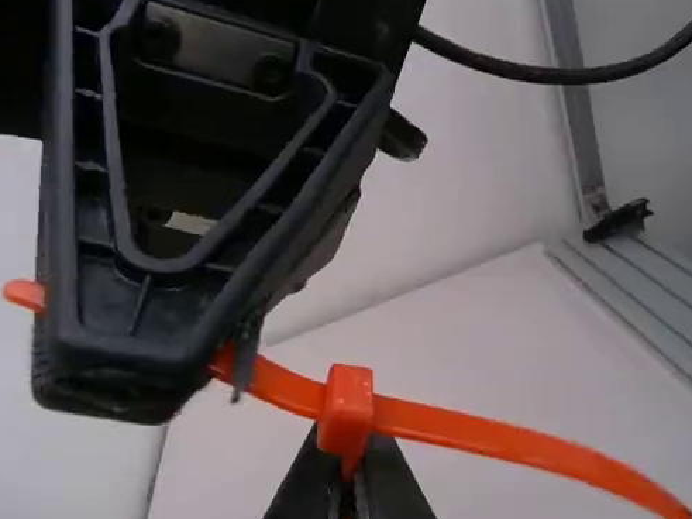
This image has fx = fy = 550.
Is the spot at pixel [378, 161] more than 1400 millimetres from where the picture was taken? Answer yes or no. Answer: No
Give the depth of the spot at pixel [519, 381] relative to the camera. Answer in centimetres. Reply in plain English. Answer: The spot at pixel [519, 381] is at a depth of 69.7 centimetres.
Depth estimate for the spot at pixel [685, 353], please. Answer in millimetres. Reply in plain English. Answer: The spot at pixel [685, 353] appears at a camera distance of 614 millimetres.
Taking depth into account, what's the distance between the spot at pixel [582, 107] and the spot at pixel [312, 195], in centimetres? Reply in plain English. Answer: In the real scene, the spot at pixel [582, 107] and the spot at pixel [312, 195] are separated by 87.7 centimetres, point to point.
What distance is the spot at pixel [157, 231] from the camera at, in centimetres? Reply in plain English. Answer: The spot at pixel [157, 231] lies at roughly 13.5 centimetres from the camera.
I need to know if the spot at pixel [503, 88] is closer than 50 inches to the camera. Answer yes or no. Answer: Yes
